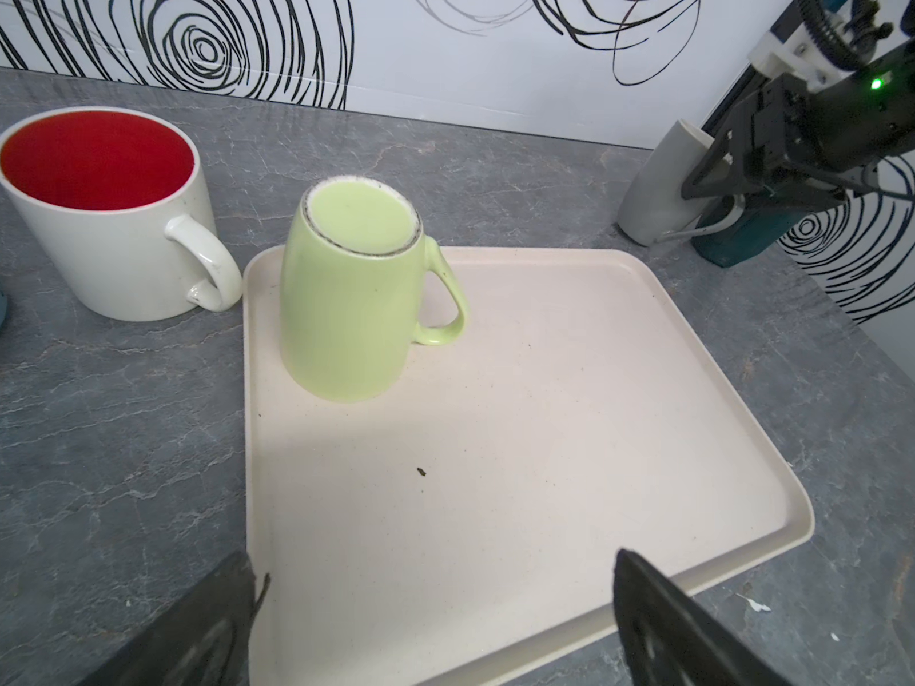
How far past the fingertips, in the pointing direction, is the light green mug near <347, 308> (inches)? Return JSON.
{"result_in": 4.4}

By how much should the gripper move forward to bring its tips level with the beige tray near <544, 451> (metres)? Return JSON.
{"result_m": 0.141}

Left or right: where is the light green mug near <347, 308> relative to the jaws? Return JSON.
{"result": "left"}

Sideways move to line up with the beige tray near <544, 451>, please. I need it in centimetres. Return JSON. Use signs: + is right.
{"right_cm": 7.4}

